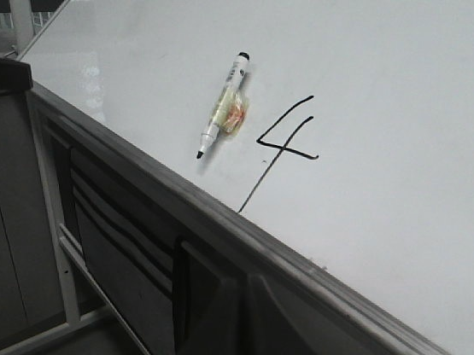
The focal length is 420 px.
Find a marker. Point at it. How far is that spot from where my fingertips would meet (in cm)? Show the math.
Where the fingertips would meet: at (245, 309), depth ≈ 11.7 cm
Marker: at (237, 72), depth ≈ 44.0 cm
Ahead = object depth − fingertip depth = 44.0 − 11.7 = 32.3 cm
Right of the fingertips ≈ -0.7 cm
Down from the fingertips ≈ -16.1 cm
Distance = √(ahead² + right² + down²) = √(32.3² + (-0.7)² + (-16.1)²) = 36.1 cm
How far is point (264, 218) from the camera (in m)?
0.365
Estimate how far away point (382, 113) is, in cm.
35.1
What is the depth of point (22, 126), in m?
0.965
